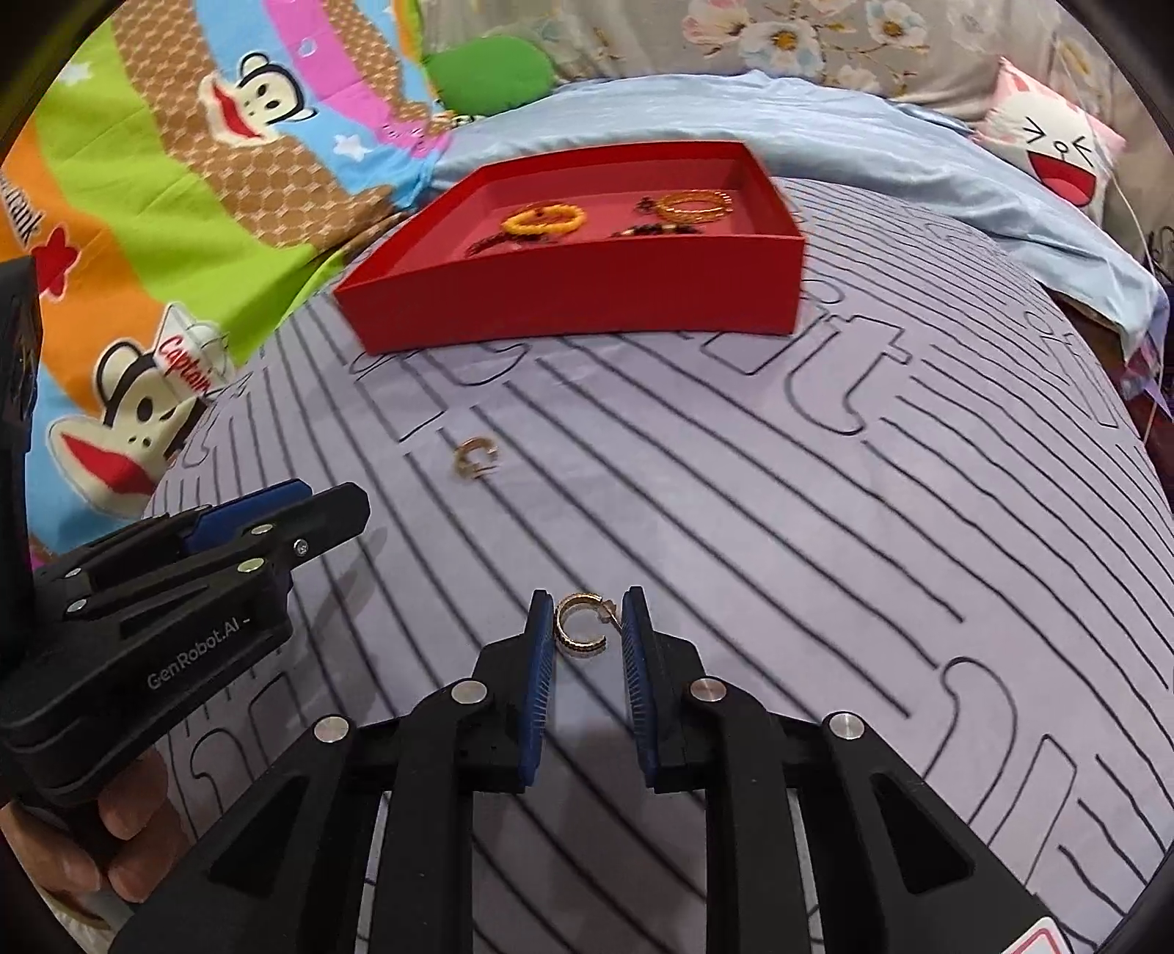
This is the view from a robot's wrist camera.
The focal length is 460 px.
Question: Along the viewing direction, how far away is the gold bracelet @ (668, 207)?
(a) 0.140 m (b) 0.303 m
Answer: (b)

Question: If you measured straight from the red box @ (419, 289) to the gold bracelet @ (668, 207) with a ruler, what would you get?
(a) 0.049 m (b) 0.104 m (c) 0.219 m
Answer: (c)

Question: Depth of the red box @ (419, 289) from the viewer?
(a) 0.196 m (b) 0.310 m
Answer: (a)

